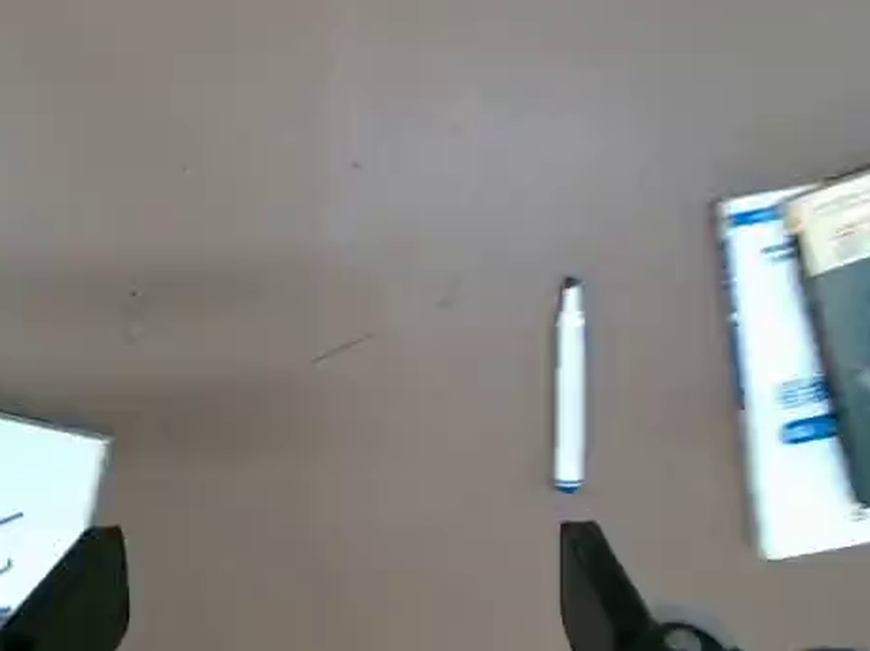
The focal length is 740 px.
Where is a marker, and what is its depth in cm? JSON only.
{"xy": [570, 317], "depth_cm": 46.2}
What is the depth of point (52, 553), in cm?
44.8
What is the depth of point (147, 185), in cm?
44.1
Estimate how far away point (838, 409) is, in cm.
46.3
